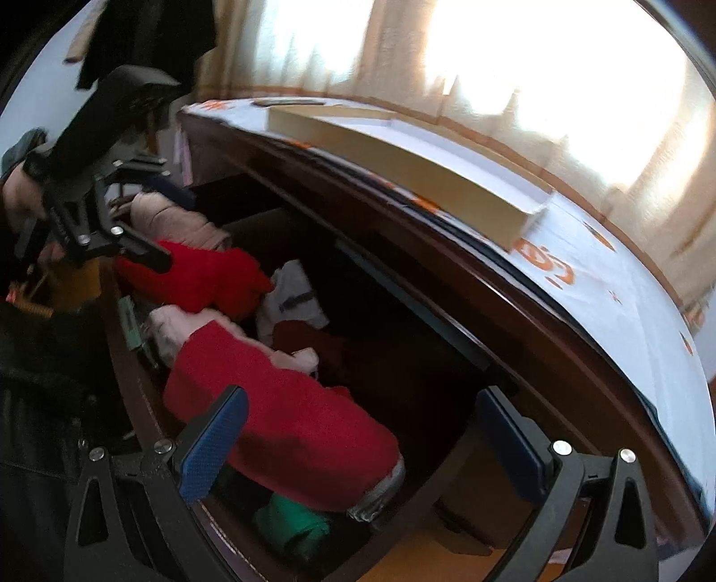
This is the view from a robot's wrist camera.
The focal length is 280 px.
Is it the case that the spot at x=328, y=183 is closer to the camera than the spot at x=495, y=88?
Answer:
Yep
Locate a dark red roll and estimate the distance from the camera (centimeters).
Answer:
x=287, y=416, 13.4 cm
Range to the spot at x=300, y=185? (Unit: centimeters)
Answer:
The depth is 20.9 cm.
